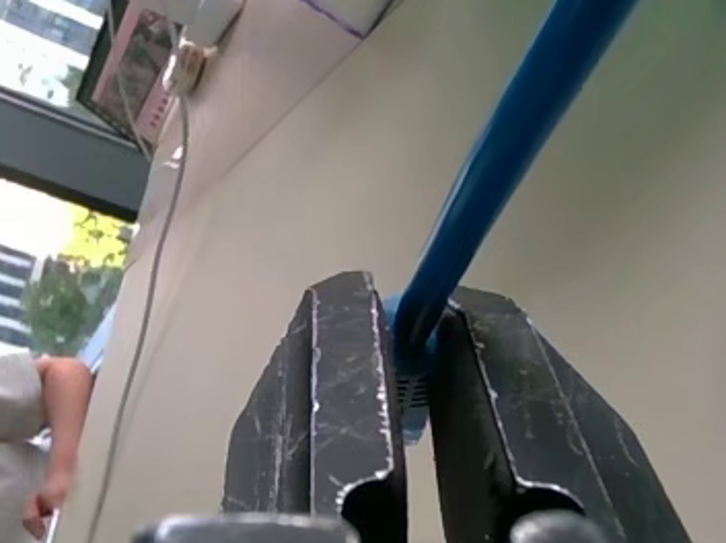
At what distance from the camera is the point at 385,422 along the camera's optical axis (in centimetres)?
6.8

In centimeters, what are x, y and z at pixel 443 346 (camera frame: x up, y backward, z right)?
(-0.8, -8.7, 0.8)

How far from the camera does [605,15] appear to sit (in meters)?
0.065

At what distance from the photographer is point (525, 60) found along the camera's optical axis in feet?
0.226

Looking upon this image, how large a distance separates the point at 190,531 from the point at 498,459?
2.6cm

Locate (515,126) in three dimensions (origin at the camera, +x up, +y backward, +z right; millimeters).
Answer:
(12, -69, 13)

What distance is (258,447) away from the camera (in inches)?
2.71

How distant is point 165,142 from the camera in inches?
30.97

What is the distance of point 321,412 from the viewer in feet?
0.227

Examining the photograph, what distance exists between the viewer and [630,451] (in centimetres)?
7.0

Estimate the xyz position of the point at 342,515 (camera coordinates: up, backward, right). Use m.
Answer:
(-0.018, -0.060, -0.002)

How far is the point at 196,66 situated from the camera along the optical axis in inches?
26.19

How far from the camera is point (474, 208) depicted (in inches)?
2.86
